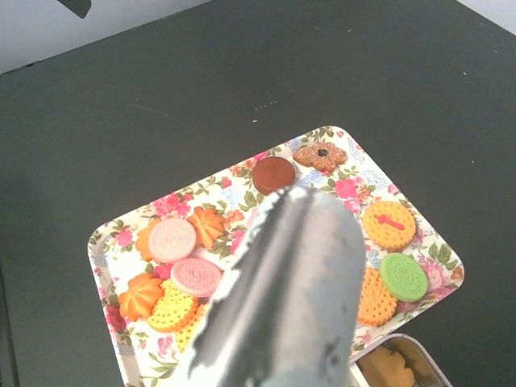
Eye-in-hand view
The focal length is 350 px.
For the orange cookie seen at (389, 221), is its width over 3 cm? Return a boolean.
true

